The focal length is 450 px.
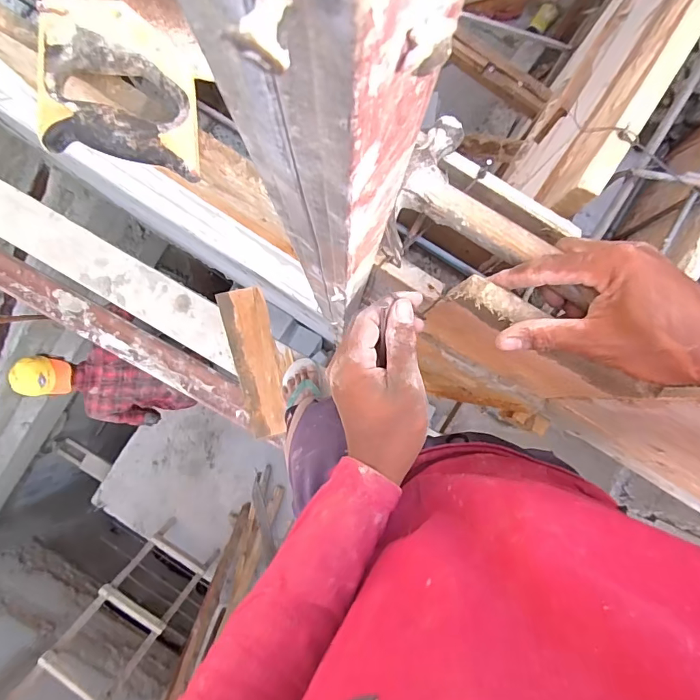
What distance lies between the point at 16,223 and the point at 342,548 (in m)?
1.562

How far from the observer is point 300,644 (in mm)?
304

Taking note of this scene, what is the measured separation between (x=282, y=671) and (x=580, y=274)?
1.052 ft

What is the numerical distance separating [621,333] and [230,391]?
1.190 meters

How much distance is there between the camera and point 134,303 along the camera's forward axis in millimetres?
1361

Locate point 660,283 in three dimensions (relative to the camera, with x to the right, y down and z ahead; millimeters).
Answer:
(180, -39, 262)

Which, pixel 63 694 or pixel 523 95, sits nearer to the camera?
pixel 523 95

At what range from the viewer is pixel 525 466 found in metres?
0.430

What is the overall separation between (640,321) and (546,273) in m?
0.062

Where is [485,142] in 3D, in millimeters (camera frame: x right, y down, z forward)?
(491, -753, 1638)

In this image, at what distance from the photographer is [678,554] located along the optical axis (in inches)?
10.26

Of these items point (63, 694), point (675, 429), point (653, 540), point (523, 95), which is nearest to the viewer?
point (653, 540)

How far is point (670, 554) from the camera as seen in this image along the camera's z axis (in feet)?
0.852

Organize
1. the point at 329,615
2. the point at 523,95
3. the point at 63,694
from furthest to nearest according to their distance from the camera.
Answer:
the point at 63,694
the point at 523,95
the point at 329,615

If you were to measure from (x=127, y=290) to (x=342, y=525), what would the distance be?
1.268 meters

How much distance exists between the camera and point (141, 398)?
2.321 meters

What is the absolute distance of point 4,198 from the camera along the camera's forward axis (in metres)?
1.355

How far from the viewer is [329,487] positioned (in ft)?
1.153

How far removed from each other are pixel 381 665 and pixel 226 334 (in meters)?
1.178

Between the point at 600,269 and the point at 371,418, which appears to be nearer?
the point at 600,269

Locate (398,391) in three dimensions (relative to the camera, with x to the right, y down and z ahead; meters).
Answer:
(0.035, 0.031, 0.329)

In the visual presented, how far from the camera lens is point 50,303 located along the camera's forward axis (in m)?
1.346

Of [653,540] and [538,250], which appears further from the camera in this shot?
[538,250]
